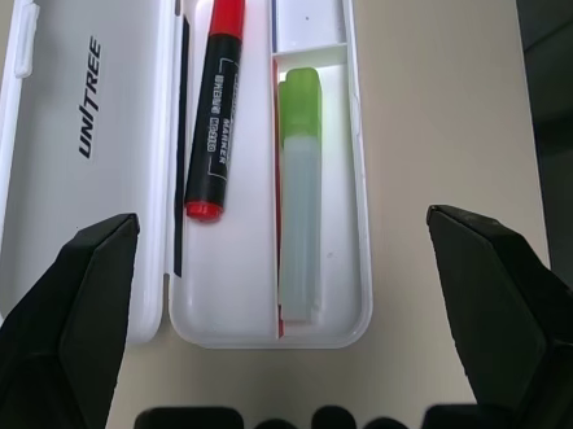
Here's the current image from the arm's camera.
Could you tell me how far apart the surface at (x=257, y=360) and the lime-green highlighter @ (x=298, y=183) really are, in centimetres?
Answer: Approximately 7.7 centimetres
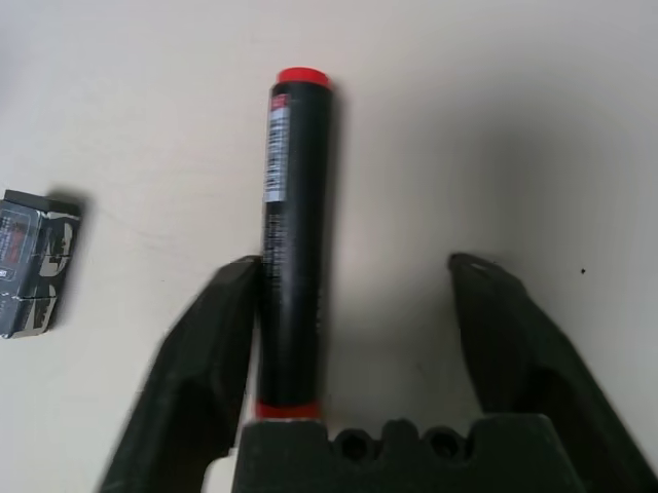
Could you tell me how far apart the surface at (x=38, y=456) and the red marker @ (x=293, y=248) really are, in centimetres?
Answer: Approximately 10.4 centimetres
